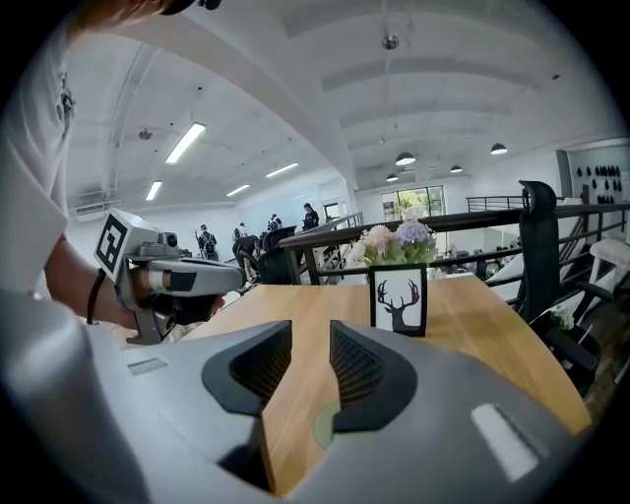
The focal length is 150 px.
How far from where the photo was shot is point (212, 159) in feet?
11.362

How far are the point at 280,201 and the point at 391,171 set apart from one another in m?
4.692

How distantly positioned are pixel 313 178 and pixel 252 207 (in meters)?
2.998

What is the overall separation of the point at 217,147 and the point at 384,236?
15.165 ft

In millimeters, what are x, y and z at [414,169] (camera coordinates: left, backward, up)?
(-4128, -4952, 3275)

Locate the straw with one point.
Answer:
[325,426]

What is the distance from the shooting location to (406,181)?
17.261 ft

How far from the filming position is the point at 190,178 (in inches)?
153.13

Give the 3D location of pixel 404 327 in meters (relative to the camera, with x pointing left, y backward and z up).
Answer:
(-0.244, -0.339, -0.210)

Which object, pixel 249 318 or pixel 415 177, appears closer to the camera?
pixel 249 318

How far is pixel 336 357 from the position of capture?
0.313 ft

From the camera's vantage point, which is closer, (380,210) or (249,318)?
(249,318)

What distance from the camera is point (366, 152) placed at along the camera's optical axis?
14.365ft

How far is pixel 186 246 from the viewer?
14.702 feet

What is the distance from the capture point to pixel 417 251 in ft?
1.089

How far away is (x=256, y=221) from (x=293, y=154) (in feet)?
10.771

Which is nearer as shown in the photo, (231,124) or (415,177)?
(231,124)

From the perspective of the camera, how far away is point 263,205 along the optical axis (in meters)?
6.059
